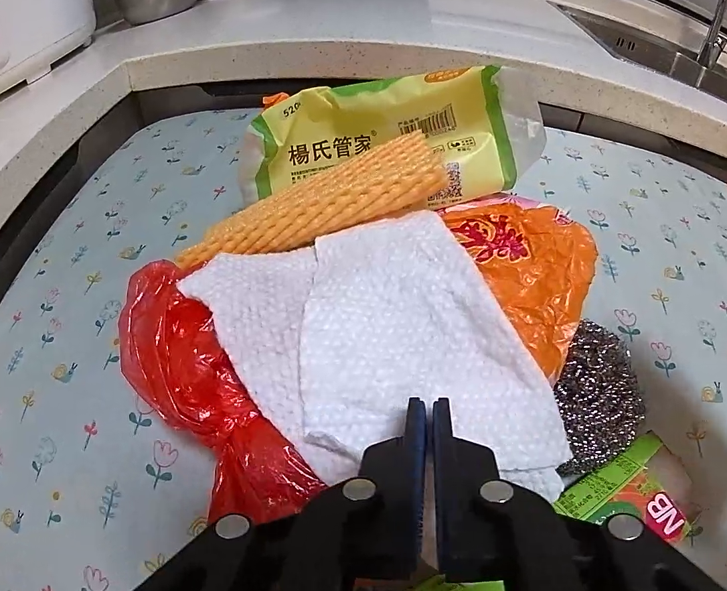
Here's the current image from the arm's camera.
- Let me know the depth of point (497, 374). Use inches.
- 5.1 inches
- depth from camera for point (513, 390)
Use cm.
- 12.6 centimeters
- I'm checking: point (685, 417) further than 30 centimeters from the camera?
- no
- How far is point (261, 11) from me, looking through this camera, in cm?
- 44.2 centimeters
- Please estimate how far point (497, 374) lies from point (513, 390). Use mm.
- 8 millimeters
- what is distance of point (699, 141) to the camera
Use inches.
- 12.5 inches
